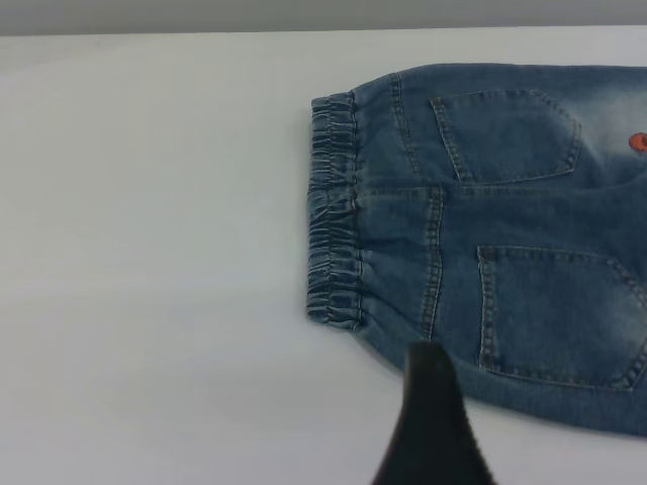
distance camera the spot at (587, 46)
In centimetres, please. 71.4 cm
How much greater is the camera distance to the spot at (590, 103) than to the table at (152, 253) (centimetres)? 9.4 cm
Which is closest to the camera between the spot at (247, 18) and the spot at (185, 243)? the spot at (185, 243)
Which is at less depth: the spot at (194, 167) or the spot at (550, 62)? the spot at (194, 167)
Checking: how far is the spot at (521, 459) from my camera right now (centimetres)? 44.3 cm
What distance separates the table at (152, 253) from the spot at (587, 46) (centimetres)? 53.6 cm
